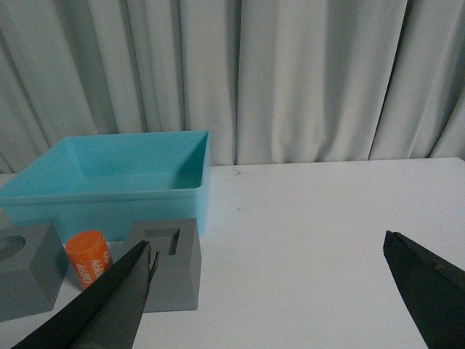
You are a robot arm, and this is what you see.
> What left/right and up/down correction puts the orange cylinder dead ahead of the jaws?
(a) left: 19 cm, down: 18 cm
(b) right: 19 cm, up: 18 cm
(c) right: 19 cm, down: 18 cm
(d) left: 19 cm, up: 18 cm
a
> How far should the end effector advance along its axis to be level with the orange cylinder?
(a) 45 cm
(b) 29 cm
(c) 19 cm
c
